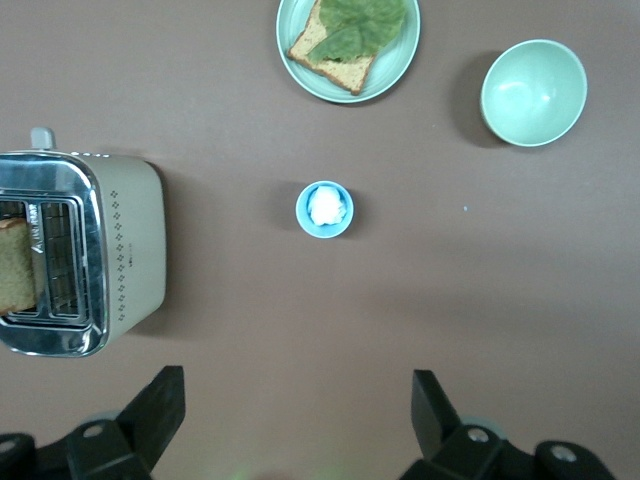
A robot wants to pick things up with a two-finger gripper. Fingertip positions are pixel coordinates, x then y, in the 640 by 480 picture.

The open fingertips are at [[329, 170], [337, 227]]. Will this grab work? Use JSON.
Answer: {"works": false, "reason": "finger_hits_object"}

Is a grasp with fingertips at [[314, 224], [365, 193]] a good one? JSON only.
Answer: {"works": false, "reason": "finger_hits_object"}

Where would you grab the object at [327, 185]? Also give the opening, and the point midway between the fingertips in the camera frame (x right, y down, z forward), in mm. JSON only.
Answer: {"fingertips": [[294, 213], [355, 219]], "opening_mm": 90, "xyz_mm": [3, -42, 578]}

